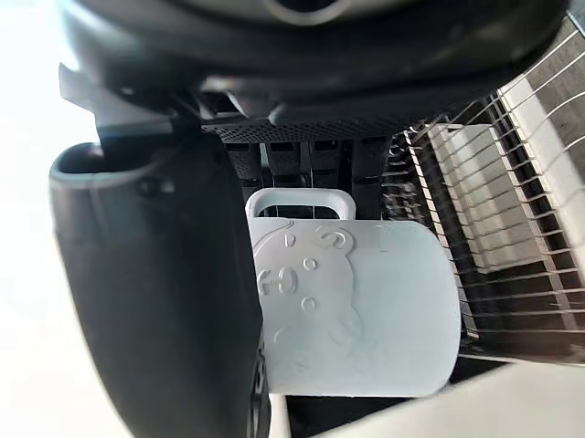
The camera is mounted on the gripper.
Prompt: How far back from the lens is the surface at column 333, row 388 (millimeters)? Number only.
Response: 86

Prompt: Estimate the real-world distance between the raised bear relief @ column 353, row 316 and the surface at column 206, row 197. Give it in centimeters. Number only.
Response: 6

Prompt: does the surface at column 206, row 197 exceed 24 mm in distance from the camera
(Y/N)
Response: Y

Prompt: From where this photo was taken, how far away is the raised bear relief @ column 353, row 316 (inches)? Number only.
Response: 3

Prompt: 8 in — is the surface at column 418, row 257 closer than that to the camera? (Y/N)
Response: Y

